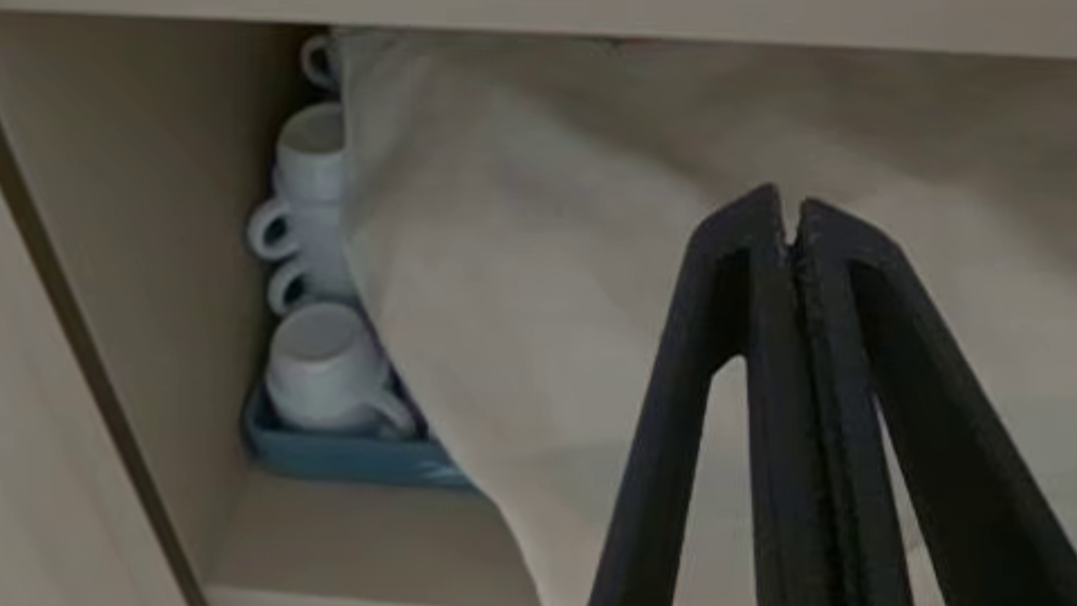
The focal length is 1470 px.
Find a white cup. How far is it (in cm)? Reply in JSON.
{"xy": [328, 375], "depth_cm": 84.6}
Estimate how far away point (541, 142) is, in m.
0.797
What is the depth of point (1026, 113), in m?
0.773
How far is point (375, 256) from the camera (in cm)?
80.4
